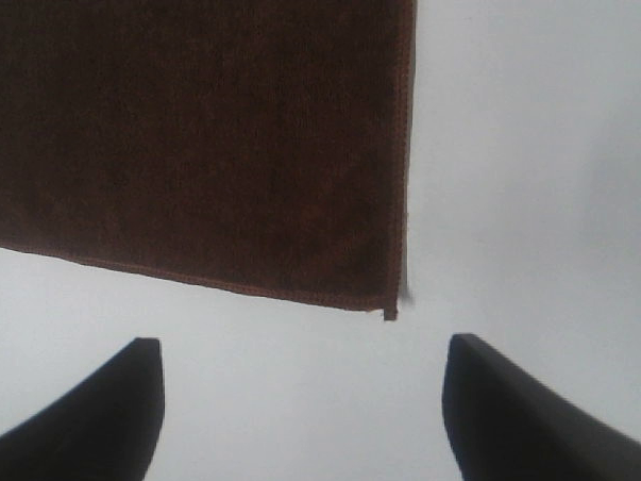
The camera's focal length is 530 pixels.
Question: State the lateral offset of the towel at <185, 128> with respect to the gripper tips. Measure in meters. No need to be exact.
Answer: left by 0.05 m

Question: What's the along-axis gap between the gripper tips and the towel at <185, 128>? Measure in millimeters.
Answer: 144 mm

